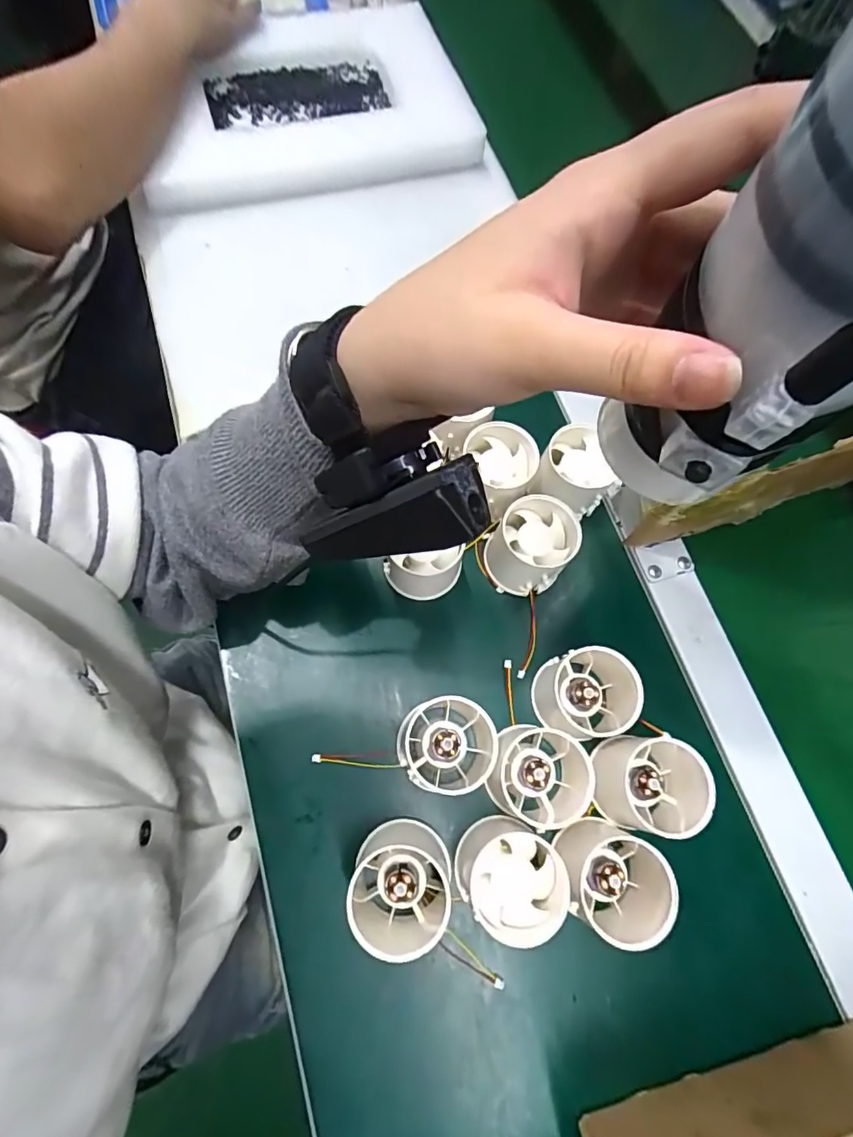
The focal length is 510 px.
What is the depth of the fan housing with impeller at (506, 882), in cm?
29.3
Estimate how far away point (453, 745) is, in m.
0.298
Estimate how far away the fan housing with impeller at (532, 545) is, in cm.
35.5
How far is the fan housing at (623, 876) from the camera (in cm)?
29.1
